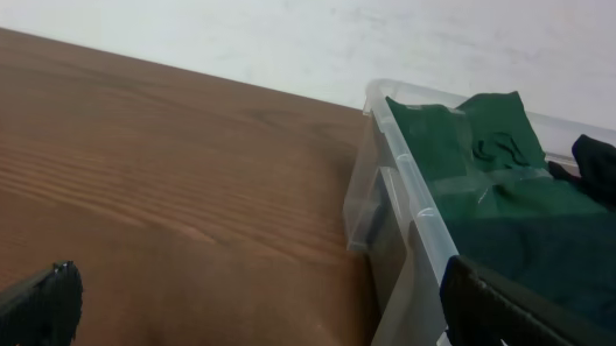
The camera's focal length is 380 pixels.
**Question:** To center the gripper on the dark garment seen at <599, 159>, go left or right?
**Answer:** The dark garment seen at <599, 159>? right.

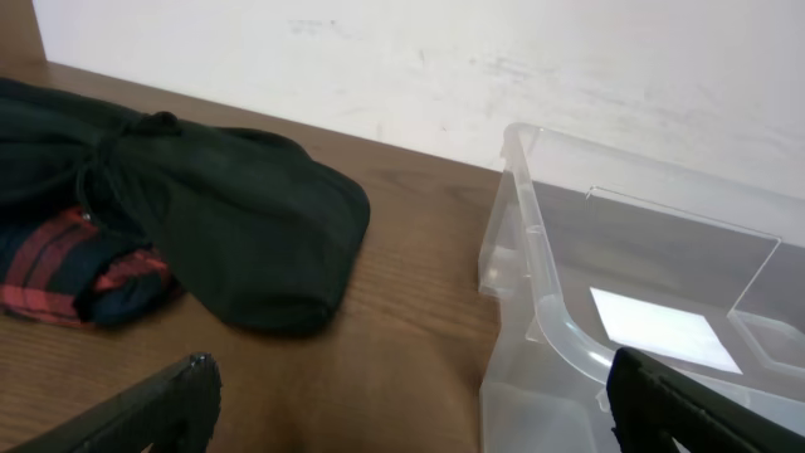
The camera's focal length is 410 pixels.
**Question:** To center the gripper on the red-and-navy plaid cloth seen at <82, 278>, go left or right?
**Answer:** The red-and-navy plaid cloth seen at <82, 278>? left.

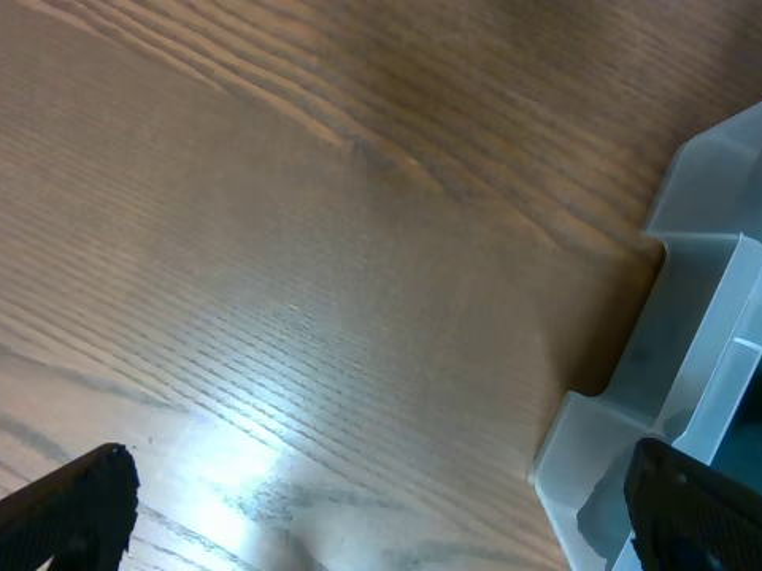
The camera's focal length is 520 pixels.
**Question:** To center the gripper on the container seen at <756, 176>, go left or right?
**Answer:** The container seen at <756, 176>? right.

